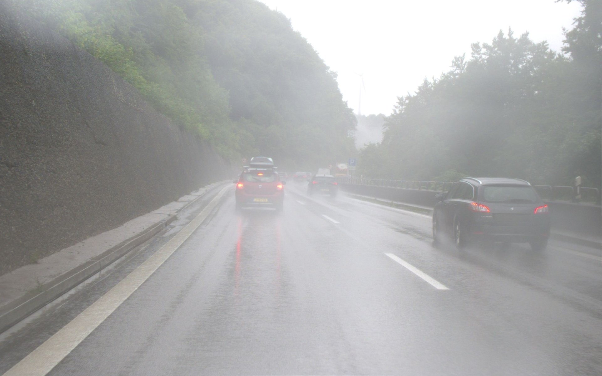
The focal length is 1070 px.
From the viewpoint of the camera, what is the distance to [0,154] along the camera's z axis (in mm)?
14039

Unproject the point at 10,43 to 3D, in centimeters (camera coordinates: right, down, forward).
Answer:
(-448, -218, 1668)

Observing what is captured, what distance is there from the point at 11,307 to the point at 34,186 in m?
5.30

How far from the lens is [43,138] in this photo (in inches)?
679

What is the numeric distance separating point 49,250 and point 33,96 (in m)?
3.02

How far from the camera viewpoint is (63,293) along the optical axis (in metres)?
11.9

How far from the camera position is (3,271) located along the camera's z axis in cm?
1281

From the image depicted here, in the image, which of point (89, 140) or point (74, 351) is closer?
point (74, 351)

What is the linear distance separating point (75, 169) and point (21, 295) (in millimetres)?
7811

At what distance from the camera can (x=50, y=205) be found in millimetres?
16194

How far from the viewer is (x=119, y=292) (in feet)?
42.1

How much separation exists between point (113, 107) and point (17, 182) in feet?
41.4

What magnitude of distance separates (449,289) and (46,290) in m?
5.19

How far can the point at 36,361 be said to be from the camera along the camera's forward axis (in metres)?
8.30

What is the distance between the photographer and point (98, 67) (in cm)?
2646

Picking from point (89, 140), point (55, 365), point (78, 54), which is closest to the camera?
point (55, 365)

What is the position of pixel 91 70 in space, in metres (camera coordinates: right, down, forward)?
(-4.80, -2.62, 24.83)

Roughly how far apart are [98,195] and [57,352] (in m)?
12.3

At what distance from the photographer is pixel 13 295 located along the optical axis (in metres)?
11.3

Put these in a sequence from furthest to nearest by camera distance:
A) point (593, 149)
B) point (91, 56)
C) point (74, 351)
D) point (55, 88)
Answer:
point (593, 149) → point (91, 56) → point (55, 88) → point (74, 351)

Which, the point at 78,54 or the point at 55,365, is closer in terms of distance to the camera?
the point at 55,365

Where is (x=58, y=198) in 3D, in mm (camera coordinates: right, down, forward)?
(-3811, 232, 17045)

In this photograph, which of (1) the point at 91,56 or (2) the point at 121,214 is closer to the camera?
(2) the point at 121,214
